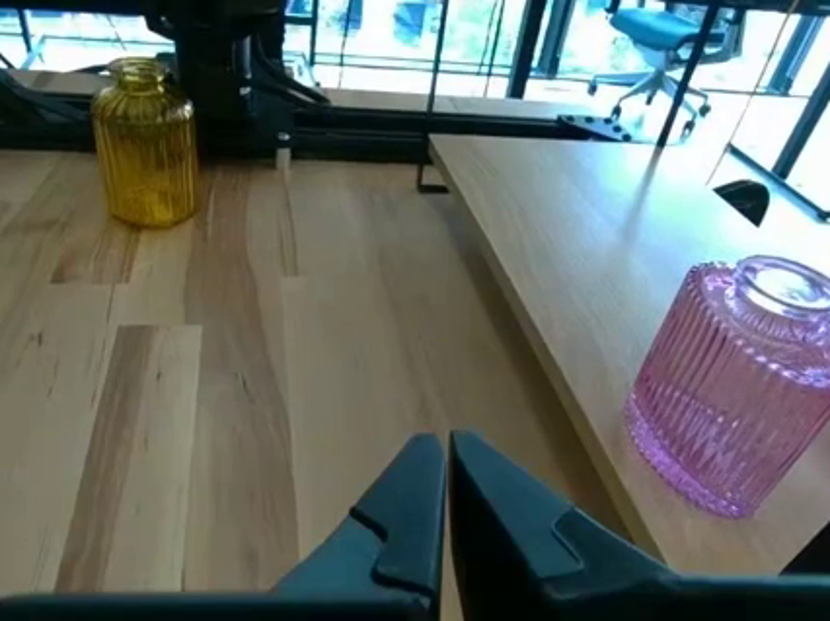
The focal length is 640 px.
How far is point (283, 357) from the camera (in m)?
0.336
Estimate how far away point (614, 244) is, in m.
0.383
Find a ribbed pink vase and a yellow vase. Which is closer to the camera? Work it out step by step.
Ribbed pink vase: at (751, 368), depth ≈ 19.8 cm
Yellow vase: at (141, 108), depth ≈ 37.7 cm
Compare the depths: 19.8 < 37.7
Answer: ribbed pink vase
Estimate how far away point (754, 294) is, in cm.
20.2
